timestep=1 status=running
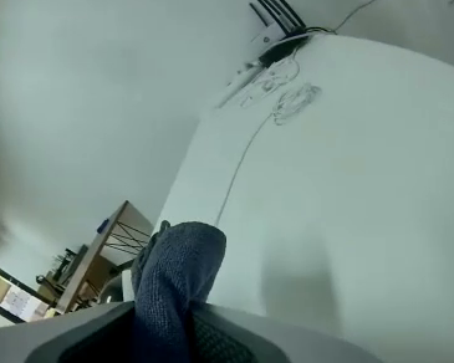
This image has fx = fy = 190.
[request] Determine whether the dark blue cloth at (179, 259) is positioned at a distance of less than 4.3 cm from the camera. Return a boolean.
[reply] false
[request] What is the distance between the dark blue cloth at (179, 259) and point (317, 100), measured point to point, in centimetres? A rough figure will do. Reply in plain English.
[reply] Straight line: 32 cm.
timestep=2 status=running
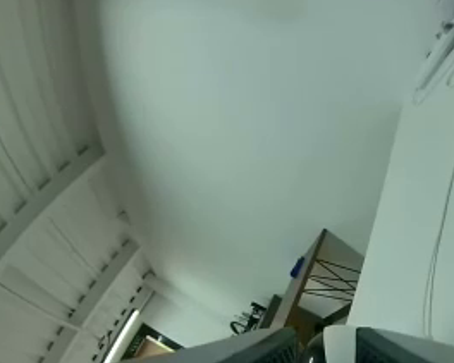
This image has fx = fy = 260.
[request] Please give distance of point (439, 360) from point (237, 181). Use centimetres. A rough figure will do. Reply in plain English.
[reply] Roughly 159 cm in a straight line.
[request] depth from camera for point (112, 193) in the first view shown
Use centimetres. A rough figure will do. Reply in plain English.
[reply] 130 cm, roughly.
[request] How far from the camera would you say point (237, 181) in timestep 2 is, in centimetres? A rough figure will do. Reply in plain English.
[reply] Depth: 163 cm.
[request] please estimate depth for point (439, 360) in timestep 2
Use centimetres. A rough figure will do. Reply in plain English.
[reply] Maybe 5 cm.
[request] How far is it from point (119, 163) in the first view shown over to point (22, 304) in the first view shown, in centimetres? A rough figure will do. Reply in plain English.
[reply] Around 445 cm, point to point.
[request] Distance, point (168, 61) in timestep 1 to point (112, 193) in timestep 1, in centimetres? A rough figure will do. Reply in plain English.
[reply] They're about 105 cm apart.
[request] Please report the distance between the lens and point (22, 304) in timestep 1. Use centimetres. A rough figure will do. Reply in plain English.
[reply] Looks like 184 cm.
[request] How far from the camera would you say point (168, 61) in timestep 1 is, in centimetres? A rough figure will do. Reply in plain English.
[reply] It's about 79 cm away.
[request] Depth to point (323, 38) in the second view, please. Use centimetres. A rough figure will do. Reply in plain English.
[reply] Approximately 84 cm.
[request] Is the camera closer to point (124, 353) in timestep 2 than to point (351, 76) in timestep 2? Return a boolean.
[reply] false
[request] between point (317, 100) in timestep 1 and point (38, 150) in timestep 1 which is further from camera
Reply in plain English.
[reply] Point (38, 150) in timestep 1 lies farther out.
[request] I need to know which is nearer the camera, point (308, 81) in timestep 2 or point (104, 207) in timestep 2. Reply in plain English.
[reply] Point (308, 81) in timestep 2.
